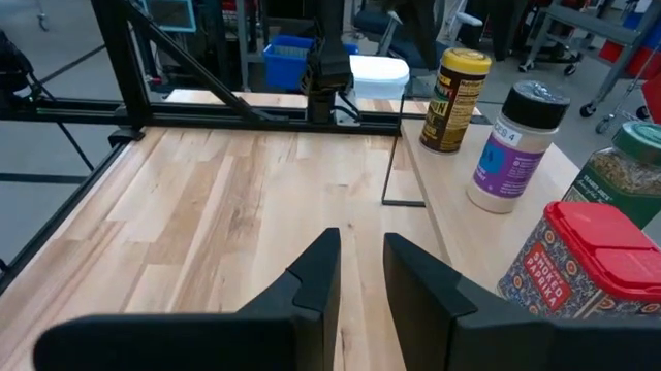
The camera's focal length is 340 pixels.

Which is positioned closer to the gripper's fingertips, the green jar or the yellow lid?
green jar
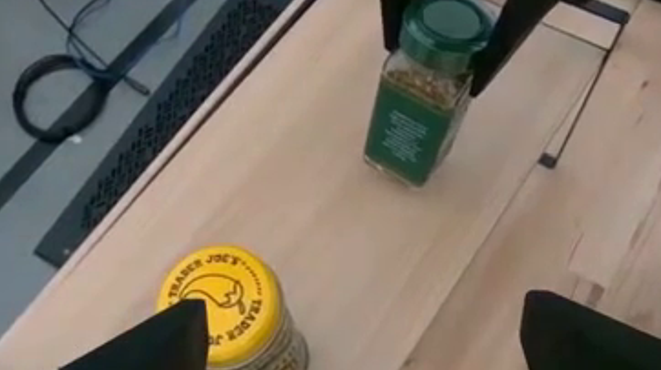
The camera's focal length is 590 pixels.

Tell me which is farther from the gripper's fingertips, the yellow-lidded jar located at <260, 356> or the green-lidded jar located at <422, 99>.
green-lidded jar
